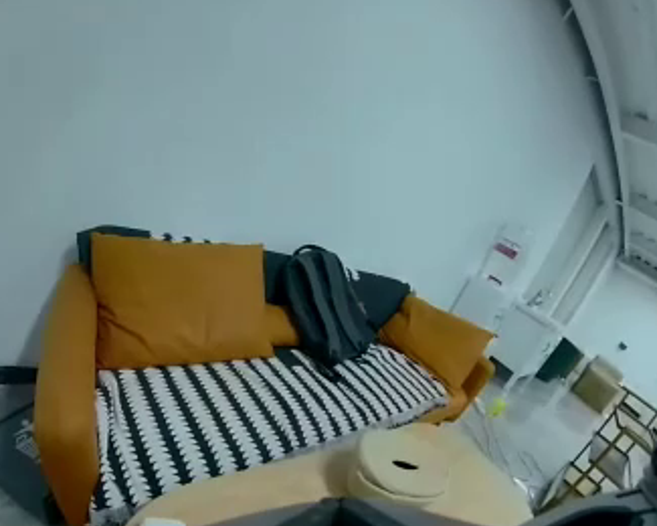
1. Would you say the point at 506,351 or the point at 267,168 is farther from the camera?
the point at 506,351
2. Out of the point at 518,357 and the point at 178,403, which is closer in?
the point at 178,403
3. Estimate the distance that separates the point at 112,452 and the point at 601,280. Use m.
7.63 metres
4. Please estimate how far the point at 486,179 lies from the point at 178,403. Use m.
1.94 metres
